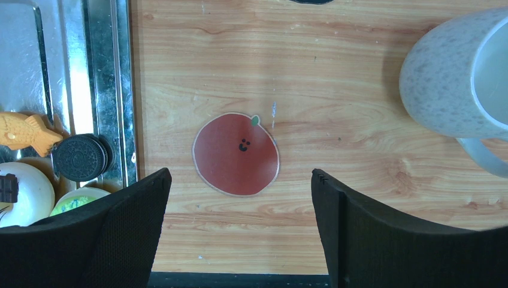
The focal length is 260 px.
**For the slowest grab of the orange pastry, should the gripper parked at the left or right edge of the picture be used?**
right

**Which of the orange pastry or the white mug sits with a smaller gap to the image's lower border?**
the orange pastry

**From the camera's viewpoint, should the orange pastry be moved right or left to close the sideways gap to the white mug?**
right

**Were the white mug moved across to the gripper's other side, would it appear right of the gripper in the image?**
no

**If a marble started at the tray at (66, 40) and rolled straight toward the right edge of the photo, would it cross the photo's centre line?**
yes

